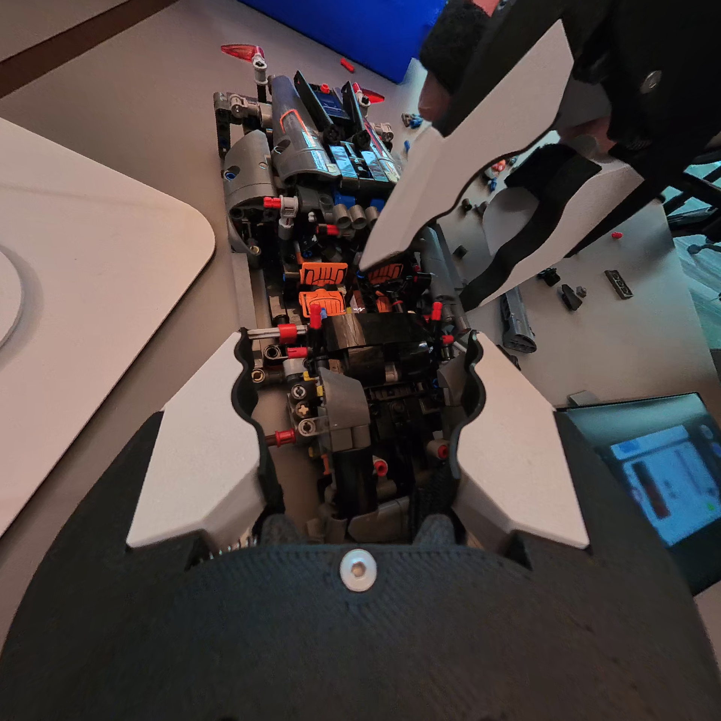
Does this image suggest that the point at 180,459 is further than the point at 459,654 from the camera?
Yes

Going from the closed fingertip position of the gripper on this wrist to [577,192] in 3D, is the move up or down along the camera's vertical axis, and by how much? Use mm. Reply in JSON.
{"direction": "up", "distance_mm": 55}

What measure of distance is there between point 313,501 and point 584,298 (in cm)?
28.7

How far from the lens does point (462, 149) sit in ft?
0.362

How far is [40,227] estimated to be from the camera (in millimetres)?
148

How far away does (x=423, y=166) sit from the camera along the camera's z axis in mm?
116

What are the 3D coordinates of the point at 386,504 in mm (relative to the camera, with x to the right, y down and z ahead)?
(10, 56, 117)

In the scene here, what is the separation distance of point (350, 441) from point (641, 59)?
15.5cm

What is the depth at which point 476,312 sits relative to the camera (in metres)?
0.223

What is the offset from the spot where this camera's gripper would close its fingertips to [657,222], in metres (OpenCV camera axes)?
(0.378, -0.161, 0.233)

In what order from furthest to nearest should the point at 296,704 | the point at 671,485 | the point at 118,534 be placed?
the point at 671,485 > the point at 118,534 > the point at 296,704

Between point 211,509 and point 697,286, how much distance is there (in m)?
2.960

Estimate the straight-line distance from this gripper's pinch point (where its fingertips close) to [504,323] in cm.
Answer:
13.1

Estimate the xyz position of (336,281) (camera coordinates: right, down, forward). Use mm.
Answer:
(-13, -42, 160)

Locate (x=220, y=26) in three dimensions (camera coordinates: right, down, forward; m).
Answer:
(-0.122, -0.290, 0.263)

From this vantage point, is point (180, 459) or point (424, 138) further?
point (424, 138)

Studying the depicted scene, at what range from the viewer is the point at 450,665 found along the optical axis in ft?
0.131

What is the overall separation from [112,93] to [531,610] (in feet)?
1.056

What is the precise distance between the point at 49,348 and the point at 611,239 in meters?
0.470

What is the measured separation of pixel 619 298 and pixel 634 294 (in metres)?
0.027

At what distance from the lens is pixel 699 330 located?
0.312 meters

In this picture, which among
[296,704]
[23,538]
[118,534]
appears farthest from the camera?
[23,538]

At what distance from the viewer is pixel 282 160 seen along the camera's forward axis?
0.146 m

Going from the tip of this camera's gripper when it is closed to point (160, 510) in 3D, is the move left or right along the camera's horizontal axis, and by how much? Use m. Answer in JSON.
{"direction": "left", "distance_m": 0.041}

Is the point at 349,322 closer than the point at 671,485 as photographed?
Yes

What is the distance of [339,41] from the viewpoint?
0.296m

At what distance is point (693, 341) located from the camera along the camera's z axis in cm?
30.1
